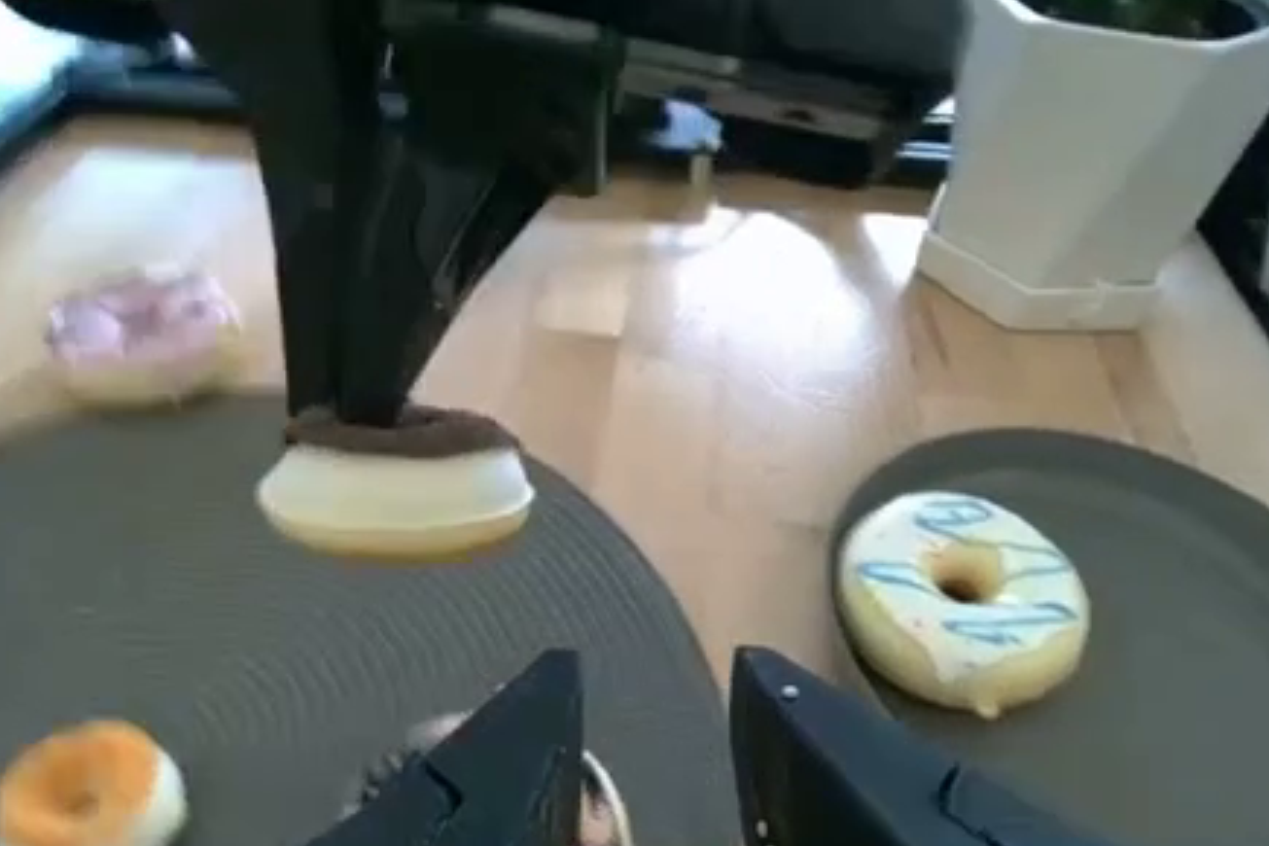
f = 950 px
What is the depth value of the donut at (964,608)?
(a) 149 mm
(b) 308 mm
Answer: (b)
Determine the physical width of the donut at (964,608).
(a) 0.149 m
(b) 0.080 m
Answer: (b)
